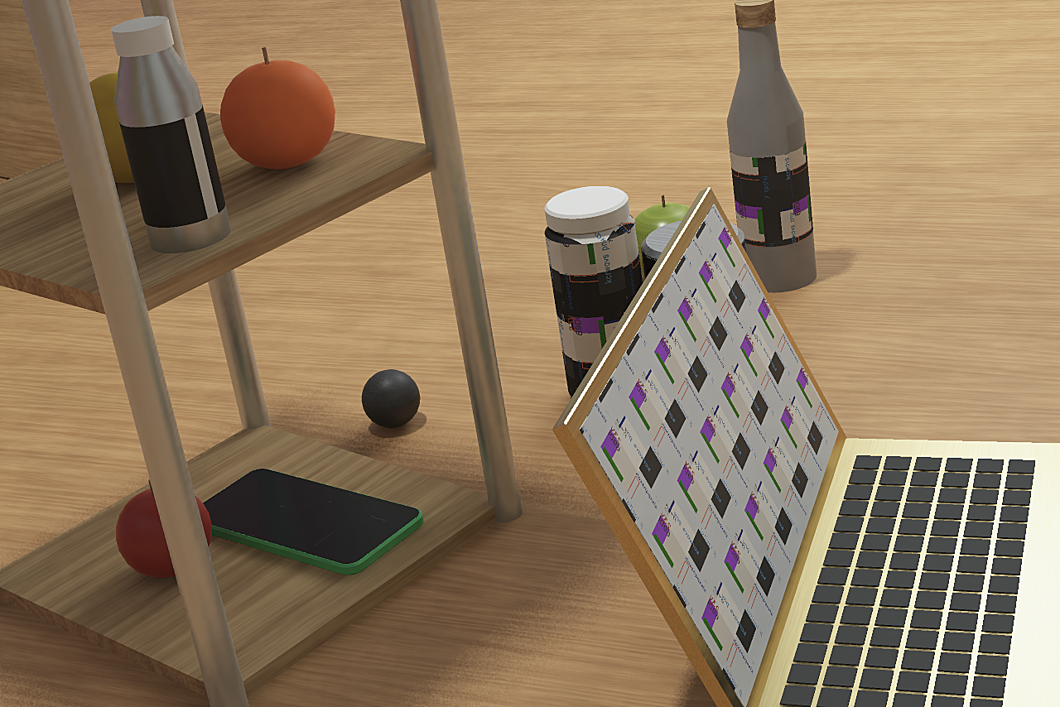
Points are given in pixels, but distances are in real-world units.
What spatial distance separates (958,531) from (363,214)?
0.842m

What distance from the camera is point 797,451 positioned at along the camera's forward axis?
3.560 ft

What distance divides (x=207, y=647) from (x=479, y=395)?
0.795ft

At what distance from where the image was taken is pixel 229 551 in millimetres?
1148

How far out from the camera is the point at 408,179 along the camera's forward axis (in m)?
1.040

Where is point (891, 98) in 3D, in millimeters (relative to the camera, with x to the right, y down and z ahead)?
(371, -261, 1820)

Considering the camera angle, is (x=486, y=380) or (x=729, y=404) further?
(x=486, y=380)

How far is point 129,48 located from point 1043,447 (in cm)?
60.8

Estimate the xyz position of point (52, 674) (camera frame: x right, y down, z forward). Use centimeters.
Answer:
(-28.7, 19.3, 106.8)

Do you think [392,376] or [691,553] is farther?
[392,376]

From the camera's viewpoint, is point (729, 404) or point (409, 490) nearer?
point (729, 404)

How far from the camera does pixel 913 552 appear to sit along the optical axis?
1.031m

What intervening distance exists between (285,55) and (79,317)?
2.750 feet

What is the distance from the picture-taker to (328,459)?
1.247 m

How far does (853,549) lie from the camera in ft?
3.421

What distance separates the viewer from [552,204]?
124.3cm

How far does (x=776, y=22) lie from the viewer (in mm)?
2143
